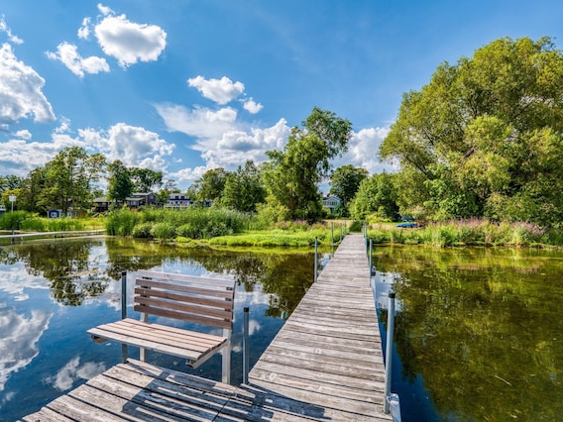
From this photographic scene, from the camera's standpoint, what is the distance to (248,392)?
10.7 ft

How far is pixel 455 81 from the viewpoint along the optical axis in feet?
79.5

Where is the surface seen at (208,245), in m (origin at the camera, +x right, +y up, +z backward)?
(-4.93, -2.32, -19.70)

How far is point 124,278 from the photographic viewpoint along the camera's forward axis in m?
4.00

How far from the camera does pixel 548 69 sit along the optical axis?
20770mm

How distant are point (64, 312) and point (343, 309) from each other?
6.58 m

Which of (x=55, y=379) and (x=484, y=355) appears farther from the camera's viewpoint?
(x=484, y=355)

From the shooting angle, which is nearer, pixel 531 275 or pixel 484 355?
pixel 484 355

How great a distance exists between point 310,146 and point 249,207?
19679 millimetres

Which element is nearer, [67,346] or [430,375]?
[430,375]

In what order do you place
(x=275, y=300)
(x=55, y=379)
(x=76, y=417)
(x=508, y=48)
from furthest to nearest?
(x=508, y=48)
(x=275, y=300)
(x=55, y=379)
(x=76, y=417)

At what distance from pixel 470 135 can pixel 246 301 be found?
22737mm

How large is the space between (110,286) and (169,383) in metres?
7.40

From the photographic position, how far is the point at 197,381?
3319 mm

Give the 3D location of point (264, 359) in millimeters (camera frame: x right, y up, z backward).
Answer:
(-247, -2108, -4139)

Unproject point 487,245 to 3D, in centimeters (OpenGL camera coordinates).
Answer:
(1364, -227, -1936)

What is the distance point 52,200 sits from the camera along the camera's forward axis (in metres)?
40.7

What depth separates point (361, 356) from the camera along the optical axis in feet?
13.9

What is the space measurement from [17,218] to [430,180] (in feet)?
122

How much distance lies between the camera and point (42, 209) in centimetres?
4222

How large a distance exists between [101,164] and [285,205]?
105ft

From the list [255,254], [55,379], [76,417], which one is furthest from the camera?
[255,254]

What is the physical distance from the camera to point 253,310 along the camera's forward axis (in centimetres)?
723
